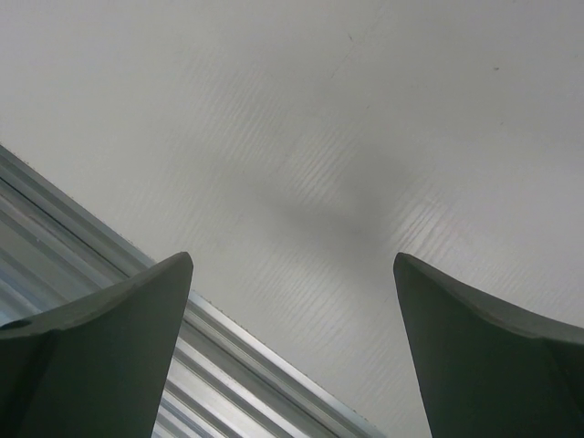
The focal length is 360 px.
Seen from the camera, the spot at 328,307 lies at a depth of 0.269 metres.
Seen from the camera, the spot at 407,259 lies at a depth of 0.137 metres.
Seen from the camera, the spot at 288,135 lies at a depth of 0.260 metres.
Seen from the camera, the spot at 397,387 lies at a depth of 0.267 metres.
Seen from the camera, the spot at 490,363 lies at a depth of 0.078 metres.
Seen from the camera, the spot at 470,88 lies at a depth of 0.237 metres.
